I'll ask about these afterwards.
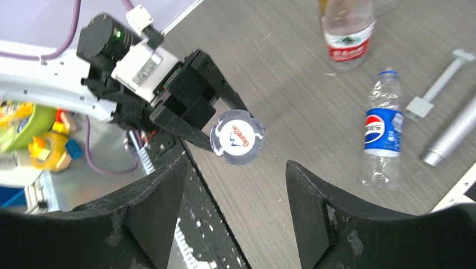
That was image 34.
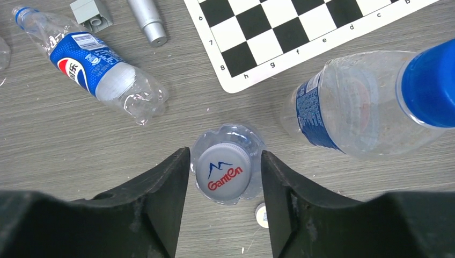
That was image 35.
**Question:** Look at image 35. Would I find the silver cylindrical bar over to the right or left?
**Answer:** left

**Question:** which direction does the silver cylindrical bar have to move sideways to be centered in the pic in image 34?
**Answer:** left

